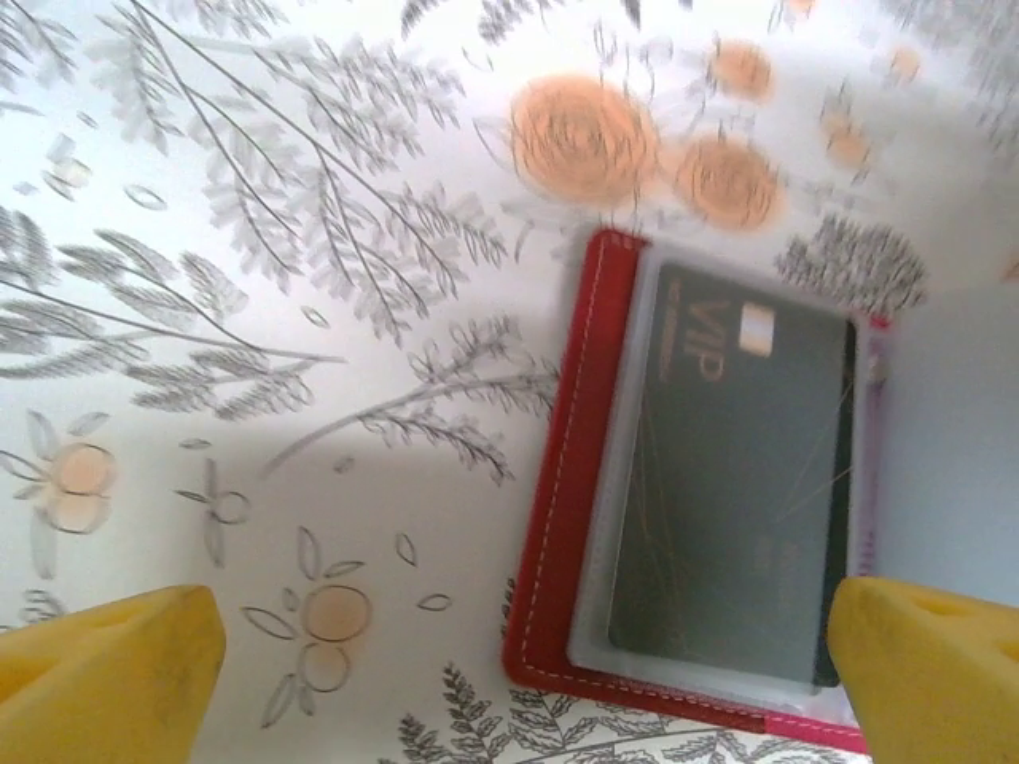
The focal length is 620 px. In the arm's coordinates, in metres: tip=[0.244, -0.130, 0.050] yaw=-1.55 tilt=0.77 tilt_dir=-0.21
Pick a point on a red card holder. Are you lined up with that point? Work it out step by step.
Red card holder: at (558, 478)
Where the gripper would land if lowered straight down: (487, 600)
Gap right in the picture ≈ 0.015 m
Gap up in the picture ≈ 0.025 m
Picture right, in the arm's axes = (cos(yaw), sin(yaw)) = (cos(-1.55), sin(-1.55)) = (0.021, -1.000)
Picture up, in the arm's axes = (-sin(yaw), cos(yaw)) = (1.000, 0.021)
Move = gap right * picture right + gap up * picture up = 0.015 * (0.021, -1.000) + 0.025 * (1.000, 0.021) = (0.025, -0.014) m
Goal = tip + move = (0.244, -0.130) + (0.025, -0.014) = (0.269, -0.144) m
Length of the move = sqrt(0.025^2 + (-0.014)^2) = 0.029 m
Lined up (within 0.02 m)? 0.029 >= 0.02, so no
